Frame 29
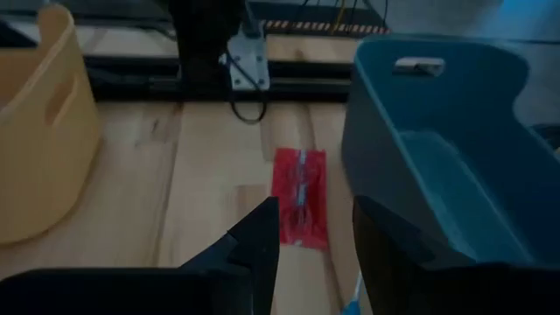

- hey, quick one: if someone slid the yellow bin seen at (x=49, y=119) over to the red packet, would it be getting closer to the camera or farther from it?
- Farther
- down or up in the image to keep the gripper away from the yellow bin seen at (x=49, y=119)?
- Down
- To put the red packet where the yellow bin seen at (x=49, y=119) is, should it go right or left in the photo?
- Left
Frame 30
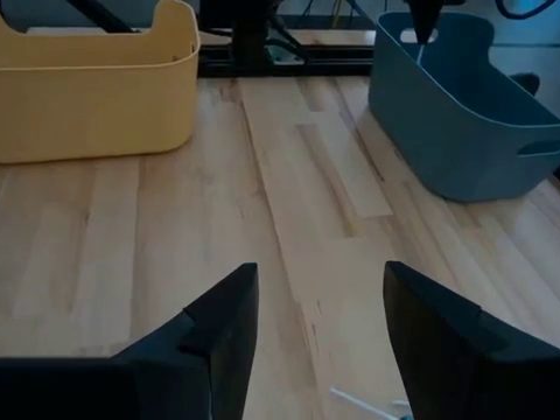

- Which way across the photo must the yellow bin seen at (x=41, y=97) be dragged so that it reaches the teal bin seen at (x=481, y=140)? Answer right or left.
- Right
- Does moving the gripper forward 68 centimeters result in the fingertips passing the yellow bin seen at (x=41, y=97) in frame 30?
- Yep
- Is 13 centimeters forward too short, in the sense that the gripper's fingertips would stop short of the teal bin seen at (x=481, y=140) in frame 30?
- Yep
